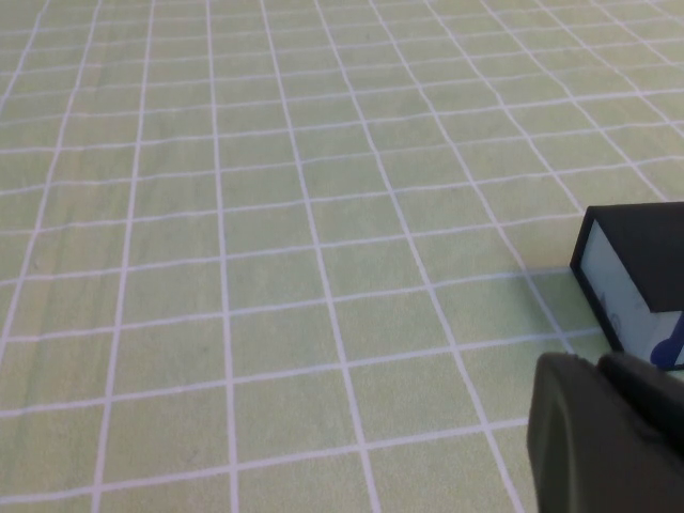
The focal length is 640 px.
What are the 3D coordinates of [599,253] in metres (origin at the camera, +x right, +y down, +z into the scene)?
(0.108, -0.005, 0.269)

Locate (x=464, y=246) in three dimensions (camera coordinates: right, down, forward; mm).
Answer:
(62, -9, 317)

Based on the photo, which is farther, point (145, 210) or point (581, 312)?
point (145, 210)

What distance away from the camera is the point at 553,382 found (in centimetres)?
9.7

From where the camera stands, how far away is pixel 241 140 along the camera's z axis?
396mm

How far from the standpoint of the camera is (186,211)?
34.6 centimetres

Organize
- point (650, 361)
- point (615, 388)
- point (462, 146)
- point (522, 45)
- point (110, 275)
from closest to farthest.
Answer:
1. point (615, 388)
2. point (650, 361)
3. point (110, 275)
4. point (462, 146)
5. point (522, 45)

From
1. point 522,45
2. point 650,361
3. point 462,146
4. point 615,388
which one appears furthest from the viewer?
point 522,45

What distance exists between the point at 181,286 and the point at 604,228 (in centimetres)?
18.8

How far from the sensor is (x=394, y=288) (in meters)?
0.30

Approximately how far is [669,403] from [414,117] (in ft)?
1.11

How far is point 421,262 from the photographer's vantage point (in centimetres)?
30.9

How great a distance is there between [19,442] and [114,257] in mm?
104

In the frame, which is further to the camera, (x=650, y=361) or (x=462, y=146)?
(x=462, y=146)

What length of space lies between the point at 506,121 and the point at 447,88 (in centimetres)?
5.4

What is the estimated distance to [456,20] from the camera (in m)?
0.51

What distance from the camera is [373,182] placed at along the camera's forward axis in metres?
0.36

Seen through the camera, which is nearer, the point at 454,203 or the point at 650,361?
the point at 650,361

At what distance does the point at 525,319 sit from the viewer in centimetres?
28.1

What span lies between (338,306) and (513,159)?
0.491 ft

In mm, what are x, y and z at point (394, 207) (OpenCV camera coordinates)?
(30, -30, 341)

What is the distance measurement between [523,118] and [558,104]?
0.03 m

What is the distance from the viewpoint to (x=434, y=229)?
327mm
